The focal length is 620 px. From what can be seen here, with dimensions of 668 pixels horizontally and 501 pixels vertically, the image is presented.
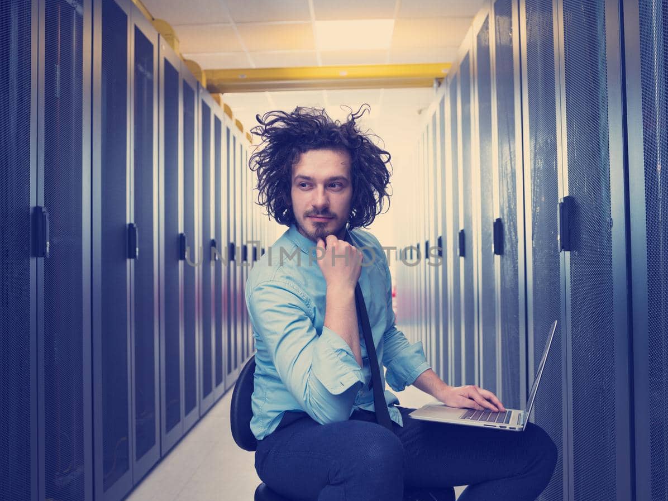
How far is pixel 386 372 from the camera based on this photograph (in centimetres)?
154

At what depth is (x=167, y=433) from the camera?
2867mm

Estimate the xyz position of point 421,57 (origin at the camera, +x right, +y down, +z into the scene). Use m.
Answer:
(0.72, -1.59, 5.15)

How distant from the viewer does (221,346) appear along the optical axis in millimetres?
4172

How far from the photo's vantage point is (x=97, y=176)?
2034 mm

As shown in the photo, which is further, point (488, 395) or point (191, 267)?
point (191, 267)

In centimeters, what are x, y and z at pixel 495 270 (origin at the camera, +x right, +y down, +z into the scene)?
(58, 7, 226)

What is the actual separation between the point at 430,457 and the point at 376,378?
7.3 inches

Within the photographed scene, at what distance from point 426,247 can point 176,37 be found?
2.10 metres

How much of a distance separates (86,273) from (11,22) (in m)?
0.79

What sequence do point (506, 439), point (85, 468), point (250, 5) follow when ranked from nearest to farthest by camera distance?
point (506, 439), point (85, 468), point (250, 5)

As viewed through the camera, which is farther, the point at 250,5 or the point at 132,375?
the point at 250,5

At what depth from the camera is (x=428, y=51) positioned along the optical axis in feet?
16.4

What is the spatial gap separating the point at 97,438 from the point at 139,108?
1.28m

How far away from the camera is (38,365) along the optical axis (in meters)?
1.60

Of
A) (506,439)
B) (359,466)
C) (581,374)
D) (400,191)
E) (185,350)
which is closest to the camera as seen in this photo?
(359,466)

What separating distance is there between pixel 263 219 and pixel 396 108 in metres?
1.83

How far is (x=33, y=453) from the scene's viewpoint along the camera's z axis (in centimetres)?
156

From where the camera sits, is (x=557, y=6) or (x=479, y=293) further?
(x=479, y=293)

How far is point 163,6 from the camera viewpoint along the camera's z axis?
3.99 m

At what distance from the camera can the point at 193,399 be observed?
133 inches

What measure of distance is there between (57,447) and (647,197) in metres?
1.62

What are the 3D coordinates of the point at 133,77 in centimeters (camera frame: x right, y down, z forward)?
(-78, -67, 241)
